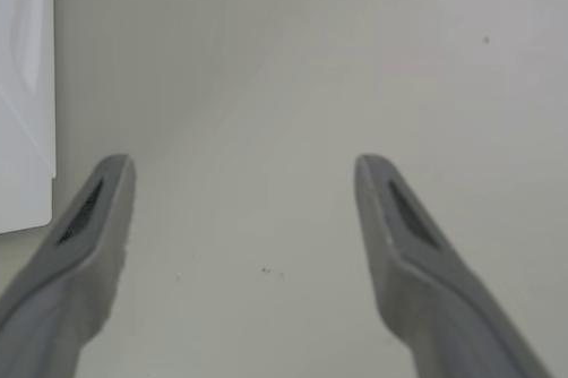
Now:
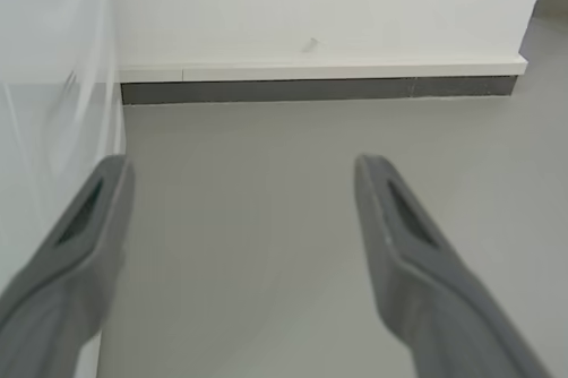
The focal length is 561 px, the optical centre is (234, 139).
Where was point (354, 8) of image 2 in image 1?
out of view
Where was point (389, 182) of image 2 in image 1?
on the gripper
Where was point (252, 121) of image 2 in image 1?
out of view
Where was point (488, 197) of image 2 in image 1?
out of view
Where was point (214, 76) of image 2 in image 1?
out of view
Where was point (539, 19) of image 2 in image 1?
out of view
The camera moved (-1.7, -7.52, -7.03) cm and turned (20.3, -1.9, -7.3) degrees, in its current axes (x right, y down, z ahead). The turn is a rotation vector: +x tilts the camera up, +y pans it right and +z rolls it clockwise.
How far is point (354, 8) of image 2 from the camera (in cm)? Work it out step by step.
Match in image 1: out of view, so can't triangulate
Estimated depth: about 88.8 cm
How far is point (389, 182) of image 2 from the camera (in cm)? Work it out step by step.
Match in image 1: it moves with the camera, so can't triangulate
Estimated depth: about 10.3 cm
